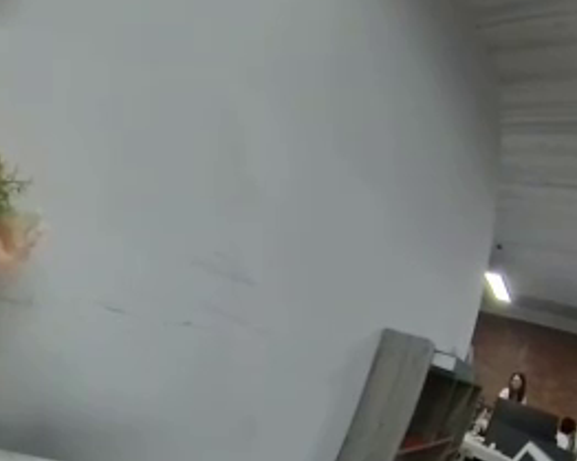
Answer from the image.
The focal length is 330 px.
Query: Of point column 29, row 384 and point column 373, row 342, which lies nearer to the camera?
Result: Point column 29, row 384.
Query: Of point column 16, row 84 and point column 82, row 98, which lies nearer to the camera?
Result: Point column 16, row 84.
Query: Of point column 3, row 120 and point column 144, row 155, which lies nearer to the camera?
Result: Point column 3, row 120.
Query: What distance is point column 230, row 129 from the camera at?
Result: 48.9 centimetres.
Query: Point column 3, row 120 to point column 144, row 155, how far?
Result: 16.8 centimetres.
